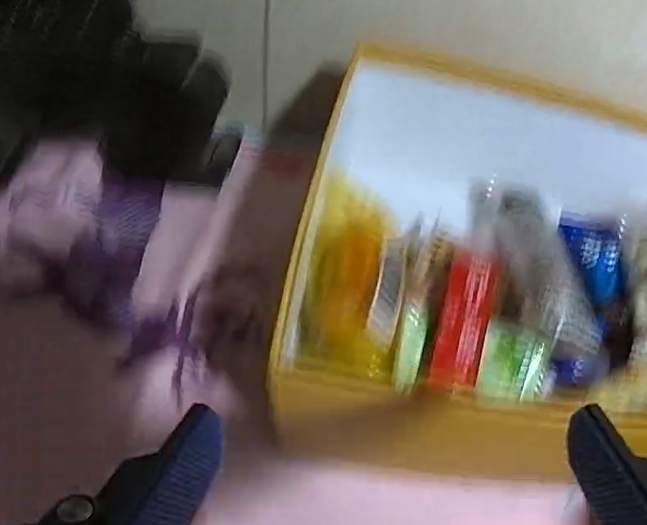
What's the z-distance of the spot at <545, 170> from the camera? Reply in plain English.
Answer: From the viewpoint of this photo, the spot at <545, 170> is 34.5 centimeters away.
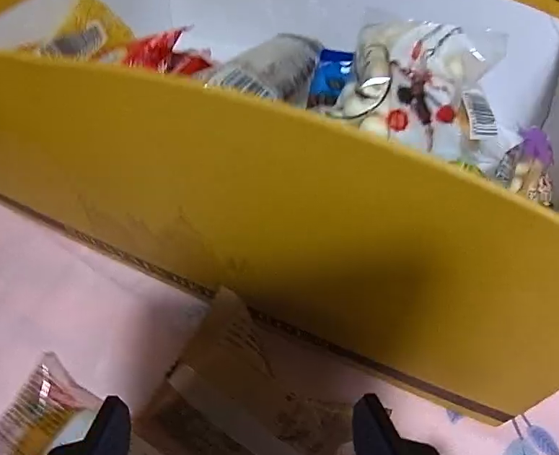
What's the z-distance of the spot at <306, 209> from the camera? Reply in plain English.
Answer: From the viewpoint of this photo, the spot at <306, 209> is 12.4 centimeters away.
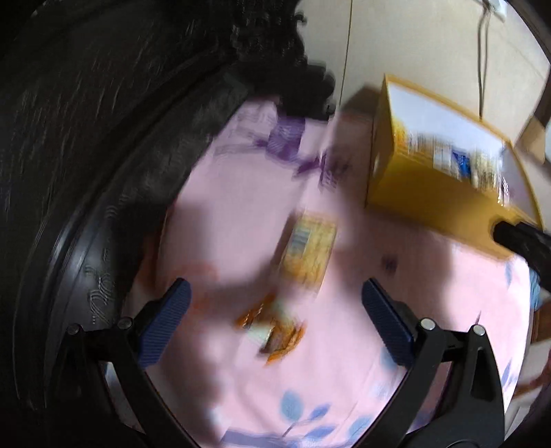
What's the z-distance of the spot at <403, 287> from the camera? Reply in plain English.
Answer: From the viewpoint of this photo, the spot at <403, 287> is 22.5 centimeters away.
